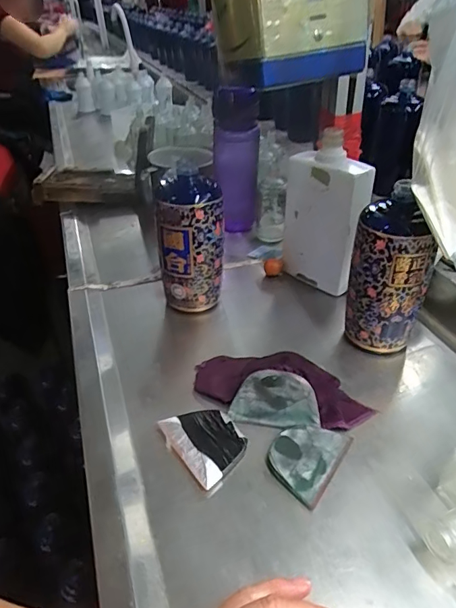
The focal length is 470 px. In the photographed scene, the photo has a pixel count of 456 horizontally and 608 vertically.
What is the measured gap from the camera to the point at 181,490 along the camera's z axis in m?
0.393

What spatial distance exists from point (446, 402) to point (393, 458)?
105mm

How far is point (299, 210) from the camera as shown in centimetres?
63.3

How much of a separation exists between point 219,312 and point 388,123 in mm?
493

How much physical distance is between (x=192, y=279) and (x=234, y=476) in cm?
25.7

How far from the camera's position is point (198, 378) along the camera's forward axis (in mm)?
496

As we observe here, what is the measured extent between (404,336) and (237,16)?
1.346 ft

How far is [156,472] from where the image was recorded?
1.334 feet

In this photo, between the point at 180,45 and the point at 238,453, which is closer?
the point at 238,453

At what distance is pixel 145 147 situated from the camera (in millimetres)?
830

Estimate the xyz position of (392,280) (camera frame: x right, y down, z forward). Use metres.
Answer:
(0.168, -0.024, 0.478)

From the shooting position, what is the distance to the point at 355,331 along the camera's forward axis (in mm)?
537

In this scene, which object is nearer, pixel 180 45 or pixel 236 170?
pixel 236 170

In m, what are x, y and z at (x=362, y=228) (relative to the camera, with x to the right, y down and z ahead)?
(0.140, -0.079, 0.484)

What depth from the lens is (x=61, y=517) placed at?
0.835 metres

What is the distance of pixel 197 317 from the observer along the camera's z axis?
0.615 meters

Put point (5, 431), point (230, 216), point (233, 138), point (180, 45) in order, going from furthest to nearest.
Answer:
1. point (180, 45)
2. point (5, 431)
3. point (230, 216)
4. point (233, 138)

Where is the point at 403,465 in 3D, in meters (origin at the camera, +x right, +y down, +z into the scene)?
(0.157, 0.145, 0.418)

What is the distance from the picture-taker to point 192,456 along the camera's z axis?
41.5 cm

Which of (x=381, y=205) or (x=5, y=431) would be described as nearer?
(x=381, y=205)

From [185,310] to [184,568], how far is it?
1.092 ft

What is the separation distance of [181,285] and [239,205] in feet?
0.966

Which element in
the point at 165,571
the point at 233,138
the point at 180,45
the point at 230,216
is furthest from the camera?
the point at 180,45
